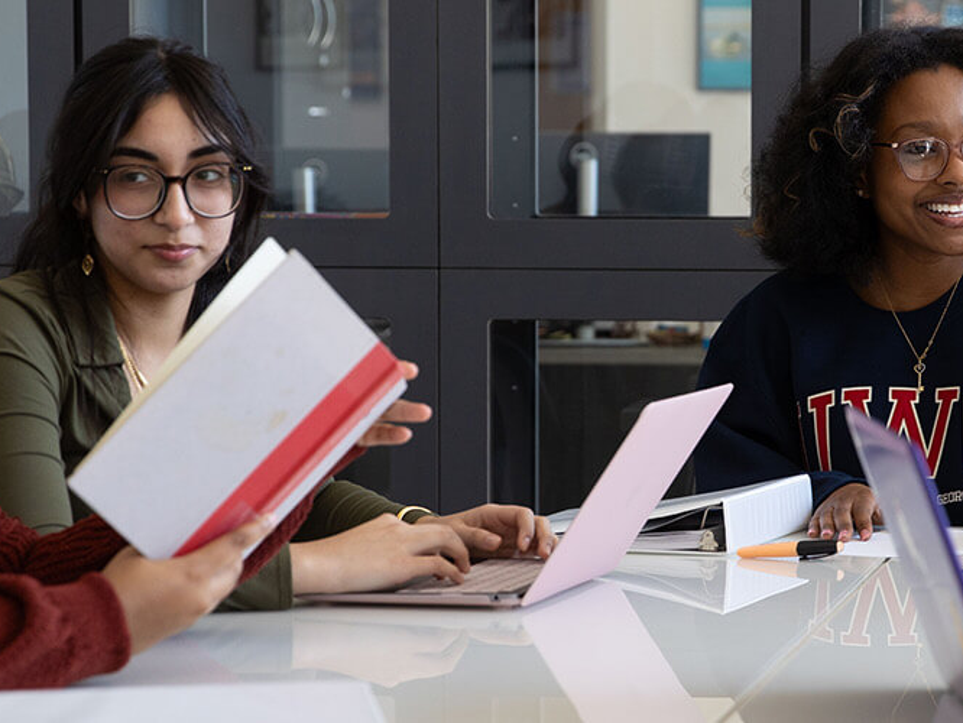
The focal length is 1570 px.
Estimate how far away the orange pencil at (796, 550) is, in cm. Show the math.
Edge pixels: (736, 550), (841, 549)
Actual span parallel to the image plane ≈ 10.9 cm
Span in the image = √((841 - 736)² + (550 - 549)²) = 105 px
Depth = focal length × actual span / span in the image = 1570 × 10.9 / 105 = 163.0 cm
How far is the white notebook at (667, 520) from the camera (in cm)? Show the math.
Edge pixels: (562, 542), (813, 504)
Actual span parallel to the image plane ≈ 28.2 cm
Span in the image = √((813 - 562)² + (542 - 504)²) = 254 px
Depth = focal length × actual span / span in the image = 1570 × 28.2 / 254 = 174.3 cm
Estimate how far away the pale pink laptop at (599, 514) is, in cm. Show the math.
Edge pixels: (341, 604), (732, 384)
Actual span parallel to the image plane ≈ 39.4 cm
Span in the image = √((732 - 341)² + (604 - 384)²) = 449 px
Depth = focal length × actual span / span in the image = 1570 × 39.4 / 449 = 137.8 cm
